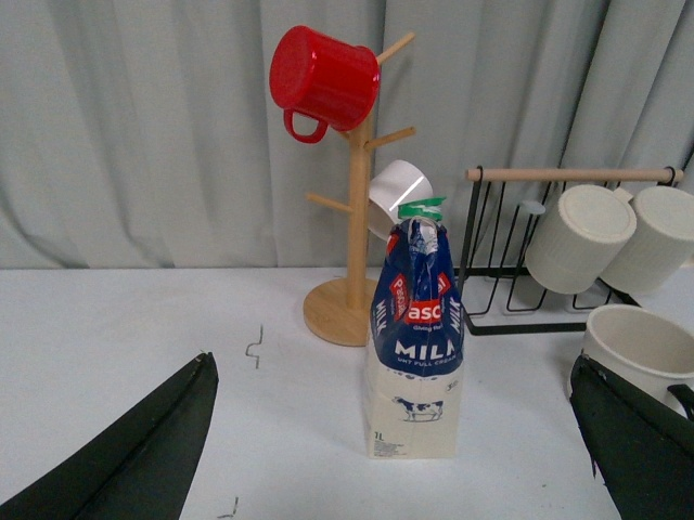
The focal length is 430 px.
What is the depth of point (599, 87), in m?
0.488
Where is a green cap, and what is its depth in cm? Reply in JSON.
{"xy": [427, 208], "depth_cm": 29.2}
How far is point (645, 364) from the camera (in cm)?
41.5
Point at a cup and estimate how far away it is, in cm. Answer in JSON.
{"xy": [323, 78], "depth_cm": 34.0}
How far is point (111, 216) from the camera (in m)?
0.548
